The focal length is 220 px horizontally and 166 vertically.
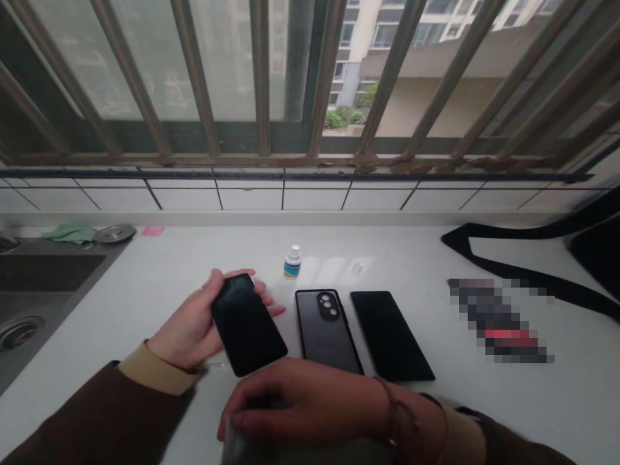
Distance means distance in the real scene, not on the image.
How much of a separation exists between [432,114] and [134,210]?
2.202 ft

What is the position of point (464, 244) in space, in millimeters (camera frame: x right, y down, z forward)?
(361, 39, 587)

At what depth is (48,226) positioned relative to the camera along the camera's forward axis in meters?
0.41

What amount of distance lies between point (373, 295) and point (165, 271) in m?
0.49

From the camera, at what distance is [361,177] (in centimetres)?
49.5

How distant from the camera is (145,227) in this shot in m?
0.49

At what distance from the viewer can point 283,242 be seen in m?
0.53

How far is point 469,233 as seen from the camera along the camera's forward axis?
0.61 m

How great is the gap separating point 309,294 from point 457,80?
0.52 m

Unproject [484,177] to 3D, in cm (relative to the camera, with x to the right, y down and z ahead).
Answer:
(37.1, -15.9, 54.1)

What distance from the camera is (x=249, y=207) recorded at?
52.1 centimetres

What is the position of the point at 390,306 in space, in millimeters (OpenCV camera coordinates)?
(134, 169, 401)

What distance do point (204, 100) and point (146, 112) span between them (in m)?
0.11

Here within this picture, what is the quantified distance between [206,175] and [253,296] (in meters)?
0.34

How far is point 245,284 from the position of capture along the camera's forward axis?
0.957ft

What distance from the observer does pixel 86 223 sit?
441 millimetres

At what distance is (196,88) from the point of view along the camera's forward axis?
1.085 ft

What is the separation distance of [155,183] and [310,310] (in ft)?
1.53
